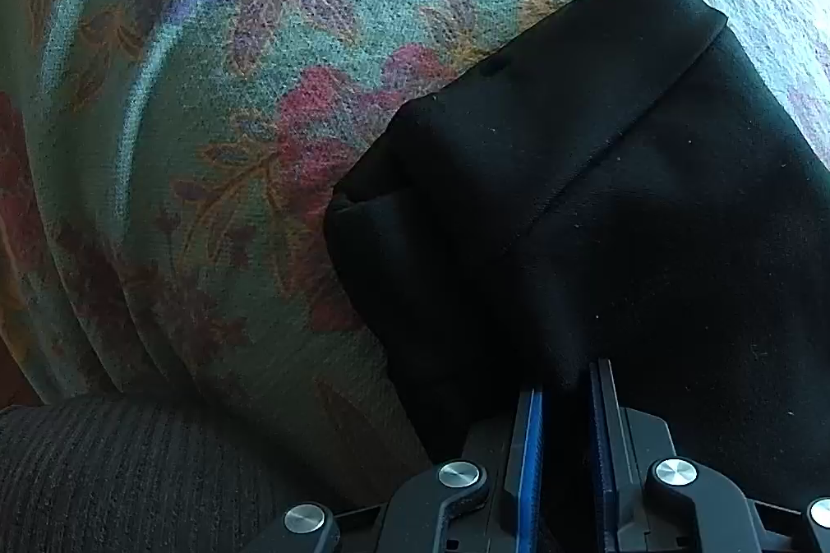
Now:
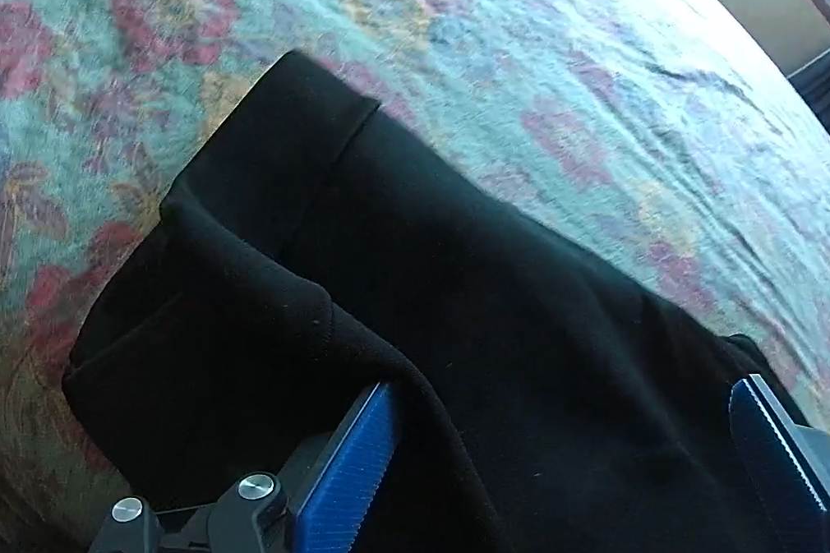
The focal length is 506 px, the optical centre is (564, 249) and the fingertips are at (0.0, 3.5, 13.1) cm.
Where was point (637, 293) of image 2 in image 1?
out of view
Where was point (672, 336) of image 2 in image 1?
out of view
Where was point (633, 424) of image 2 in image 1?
out of view
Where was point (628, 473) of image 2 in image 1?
out of view
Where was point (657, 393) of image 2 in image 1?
out of view
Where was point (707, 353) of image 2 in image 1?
out of view
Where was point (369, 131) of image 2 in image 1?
[722, 44]
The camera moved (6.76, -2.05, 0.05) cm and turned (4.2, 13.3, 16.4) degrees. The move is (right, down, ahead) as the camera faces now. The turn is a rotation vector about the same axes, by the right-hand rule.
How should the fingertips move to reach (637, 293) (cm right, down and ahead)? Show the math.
In image 1: out of view, so can't triangulate
Depth ≈ 23.6 cm
Right of the camera = (x - centre x) · depth / focal length = (637 - 564) · 23.6 / 506 = 3.4 cm
Down from the camera = (y - centre y) · depth / focal length = (293 - 249) · 23.6 / 506 = 2.1 cm
From the fingertips = (right, down, depth) - fingertips = (3.4, 2.1, 23.6) - (0.0, 3.5, 13.1) = (3.4, -1.4, 10.5) cm
Would the fingertips close on that exact spot? no
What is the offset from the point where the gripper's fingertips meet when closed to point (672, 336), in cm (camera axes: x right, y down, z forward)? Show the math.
In image 1: out of view, so can't triangulate
Depth ≈ 24.1 cm
Right of the camera ≈ 5.3 cm
Down from the camera ≈ 4.2 cm
From the fingertips = (right, down, depth) - fingertips = (5.3, 4.2, 24.1) - (0.0, 3.5, 13.1) = (5.3, 0.7, 11.0) cm
Would the fingertips close on that exact spot? no
